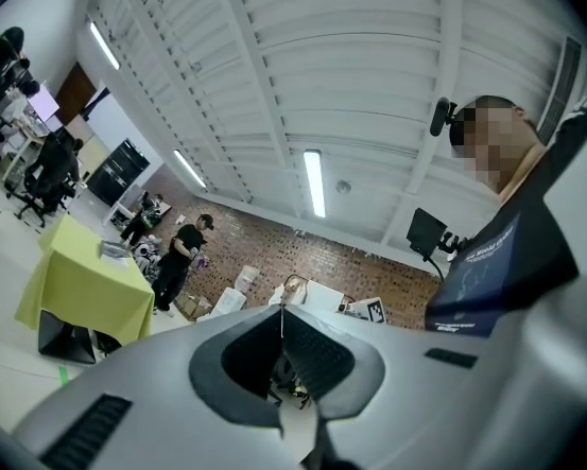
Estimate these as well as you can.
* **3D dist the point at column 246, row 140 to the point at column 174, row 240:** 195 centimeters
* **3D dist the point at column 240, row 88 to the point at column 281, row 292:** 293 centimeters
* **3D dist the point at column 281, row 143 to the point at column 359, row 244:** 220 centimeters
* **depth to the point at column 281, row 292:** 234 centimeters
